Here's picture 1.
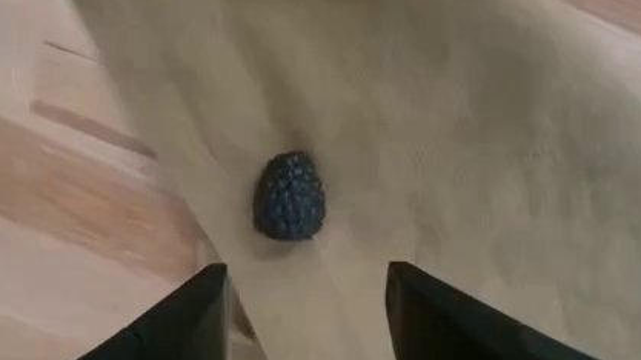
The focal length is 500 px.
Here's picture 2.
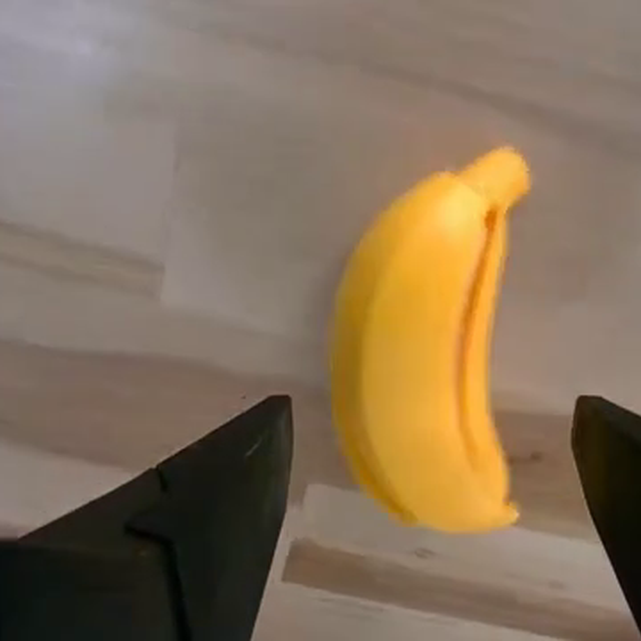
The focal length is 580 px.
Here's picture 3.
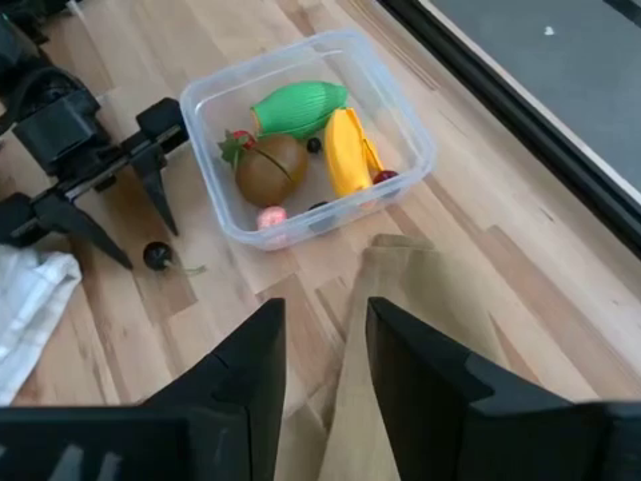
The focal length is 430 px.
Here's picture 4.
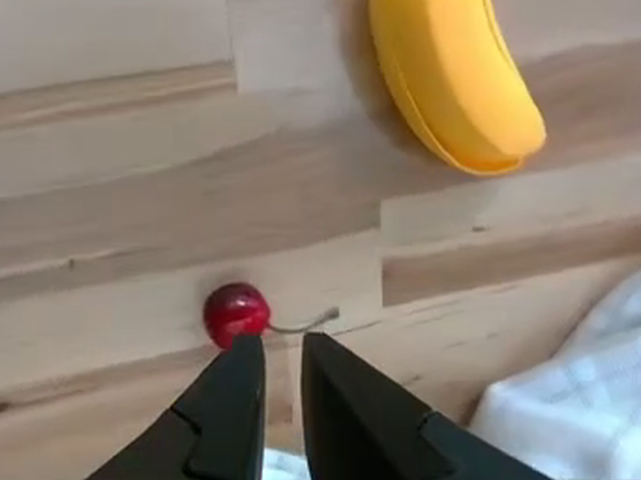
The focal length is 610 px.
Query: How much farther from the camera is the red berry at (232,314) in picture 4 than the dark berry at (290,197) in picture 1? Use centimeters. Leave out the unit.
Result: 6.4
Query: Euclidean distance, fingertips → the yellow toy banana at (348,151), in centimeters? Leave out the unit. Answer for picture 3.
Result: 27.2
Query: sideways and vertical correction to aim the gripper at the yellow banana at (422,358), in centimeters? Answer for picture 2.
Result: left: 0.4, then up: 1.0
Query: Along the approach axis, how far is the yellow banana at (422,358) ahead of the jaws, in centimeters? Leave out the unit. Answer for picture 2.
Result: 1.0
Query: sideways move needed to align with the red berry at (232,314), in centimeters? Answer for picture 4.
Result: left: 1.2
